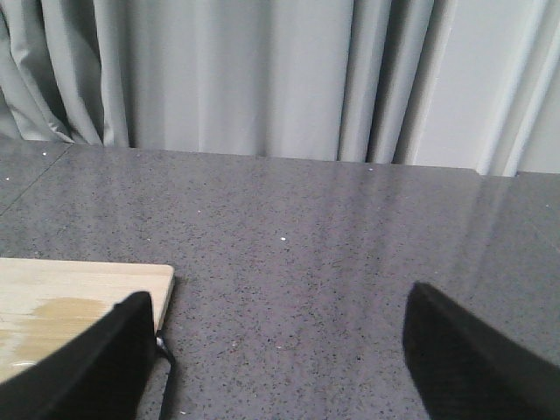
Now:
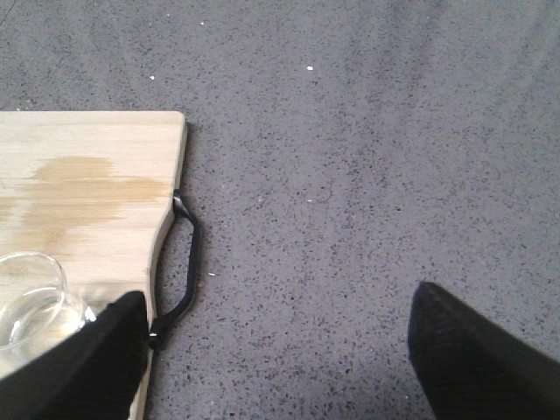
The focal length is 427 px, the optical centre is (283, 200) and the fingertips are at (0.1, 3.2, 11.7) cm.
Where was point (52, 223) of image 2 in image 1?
[41, 354]
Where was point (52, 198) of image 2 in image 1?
[45, 332]
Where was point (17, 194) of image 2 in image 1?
[13, 328]
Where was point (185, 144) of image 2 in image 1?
[170, 293]
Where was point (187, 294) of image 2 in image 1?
out of view
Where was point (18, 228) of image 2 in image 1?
[9, 357]
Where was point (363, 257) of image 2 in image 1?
[327, 401]
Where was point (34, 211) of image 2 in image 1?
[27, 343]
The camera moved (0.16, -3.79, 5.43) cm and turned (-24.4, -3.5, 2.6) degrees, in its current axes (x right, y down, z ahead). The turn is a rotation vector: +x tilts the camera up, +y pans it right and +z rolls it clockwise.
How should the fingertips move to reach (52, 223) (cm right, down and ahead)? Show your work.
Match in image 1: (41, 354)
Lens distortion: small
With the camera's turn undone = (41, 354) rotated by (24.4, 3.5, -2.6) degrees = (90, 173)
Shift in y = 173 - 223 = -50 px
Pixels from centre = 173 - 200 = -27 px
Depth = (focal length * move down - pixels from centre * move ahead) / shift = (427 * (-3.79) - (-27) * 5.43) / (-50) = (-1618.33 - (-146.61)) / (-50) = -1471.72 / (-50) = 29.4 cm
Right of the camera ~ -15.7 cm
Down from the camera ~ 1.6 cm
Offset = (right, down, depth) - fingertips = (-15.7, 1.6, 29.4) - (0.1, 3.2, 11.7) = (-15.8, -1.6, 17.7) cm
Between the fingers? no
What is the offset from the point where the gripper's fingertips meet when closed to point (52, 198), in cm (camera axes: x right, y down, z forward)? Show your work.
Match in image 1: (45, 332)
Lens distortion: small
With the camera's turn undone = (45, 332) rotated by (24.4, 3.5, -2.6) degrees = (89, 154)
Shift in y = 154 - 198 = -44 px
Pixels from centre = 154 - 200 = -46 px
Depth = (focal length * move down - pixels from centre * move ahead) / shift = (427 * (-3.79) - (-46) * 5.43) / (-44) = (-1618.33 - (-249.78)) / (-44) = -1368.55 / (-44) = 31.1 cm
Right of the camera = (x - centre x) * depth / focal length = (52 - 283) * 31.1 / 427 = -16.8 cm
Down from the camera = (y - centre y) * depth / focal length = (198 - 200) * 31.1 / 427 = -0.1 cm
Offset = (right, down, depth) - fingertips = (-16.8, -0.1, 31.1) - (0.1, 3.2, 11.7) = (-16.9, -3.3, 19.4) cm
Between the fingers? no
